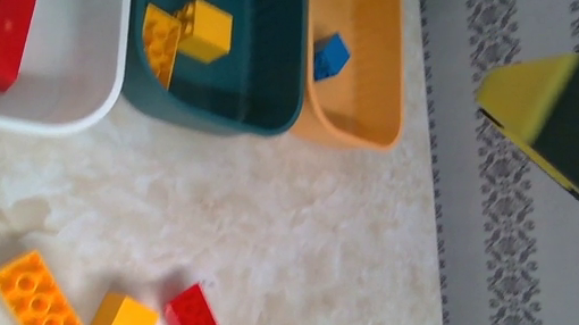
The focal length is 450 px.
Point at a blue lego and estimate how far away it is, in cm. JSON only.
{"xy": [330, 55], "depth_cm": 47.3}
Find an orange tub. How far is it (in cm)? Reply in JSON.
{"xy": [363, 39], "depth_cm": 54.5}
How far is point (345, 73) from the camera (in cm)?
54.2
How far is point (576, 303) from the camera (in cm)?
61.0
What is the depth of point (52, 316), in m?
0.287
